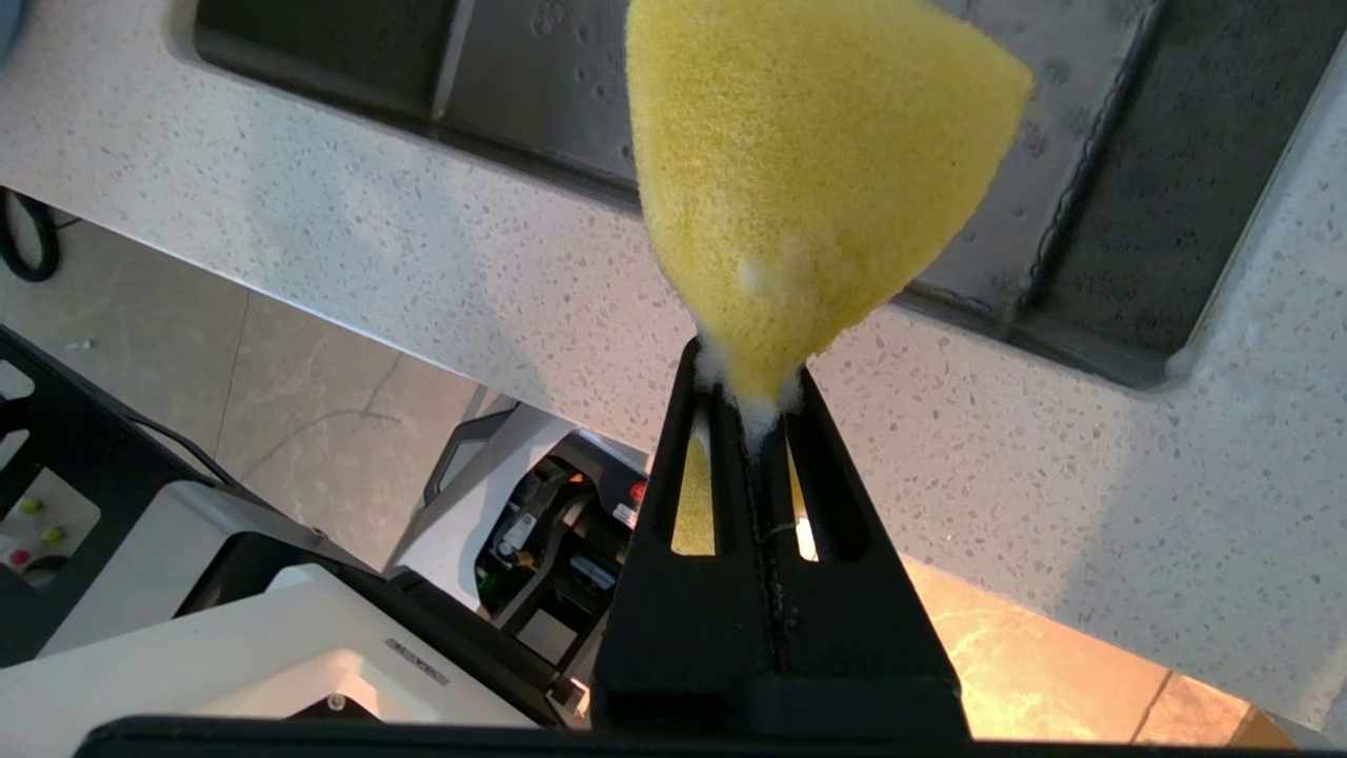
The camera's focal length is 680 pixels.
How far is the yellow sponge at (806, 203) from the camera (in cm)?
10.0
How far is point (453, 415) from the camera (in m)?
1.387
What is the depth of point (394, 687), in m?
0.351
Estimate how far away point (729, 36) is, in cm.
9.2
